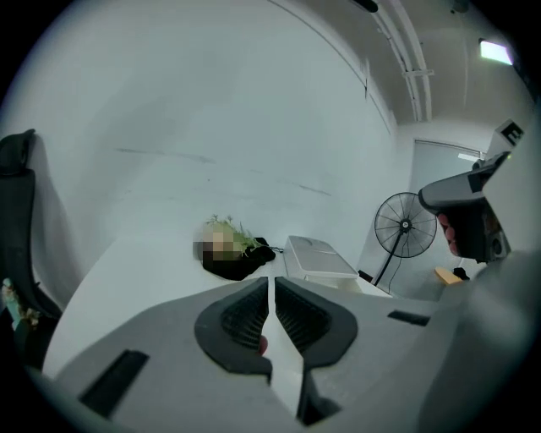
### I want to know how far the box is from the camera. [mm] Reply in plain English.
It's 391 mm away.

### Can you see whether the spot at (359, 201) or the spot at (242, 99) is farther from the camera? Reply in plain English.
The spot at (359, 201), it's more distant.

